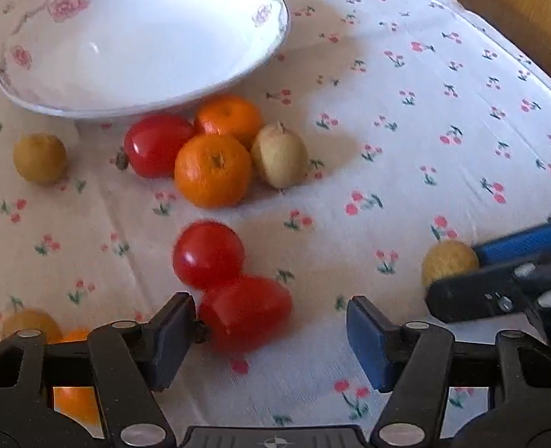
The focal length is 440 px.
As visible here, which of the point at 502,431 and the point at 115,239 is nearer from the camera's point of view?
the point at 502,431

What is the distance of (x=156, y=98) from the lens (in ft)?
0.76

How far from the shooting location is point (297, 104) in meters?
0.24

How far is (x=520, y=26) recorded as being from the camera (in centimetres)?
62.9

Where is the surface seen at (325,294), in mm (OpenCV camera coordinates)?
(21, 29, 180)

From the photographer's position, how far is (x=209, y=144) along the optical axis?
0.18 metres

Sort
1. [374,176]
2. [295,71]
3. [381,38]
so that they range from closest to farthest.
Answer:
[374,176]
[295,71]
[381,38]

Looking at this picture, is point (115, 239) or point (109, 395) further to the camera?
point (115, 239)

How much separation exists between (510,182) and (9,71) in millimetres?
292

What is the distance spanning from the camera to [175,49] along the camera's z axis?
26.1 cm

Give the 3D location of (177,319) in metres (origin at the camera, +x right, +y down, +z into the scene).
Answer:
(-0.028, 0.028, 0.123)

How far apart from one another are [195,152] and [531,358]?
0.15 m

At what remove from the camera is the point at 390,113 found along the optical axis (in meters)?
0.24

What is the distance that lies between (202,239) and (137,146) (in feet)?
0.19

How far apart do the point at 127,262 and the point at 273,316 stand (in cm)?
7.2

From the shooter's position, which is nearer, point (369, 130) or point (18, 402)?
point (18, 402)

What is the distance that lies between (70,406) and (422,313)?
0.14 m

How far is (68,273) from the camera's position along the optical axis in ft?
0.57

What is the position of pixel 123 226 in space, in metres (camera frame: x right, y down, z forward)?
(-0.069, 0.001, 0.192)

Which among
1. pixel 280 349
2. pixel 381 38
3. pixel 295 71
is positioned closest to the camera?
pixel 280 349

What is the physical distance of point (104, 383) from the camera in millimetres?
74

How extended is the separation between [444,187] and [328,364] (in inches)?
4.42

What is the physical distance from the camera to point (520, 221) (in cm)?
20.6
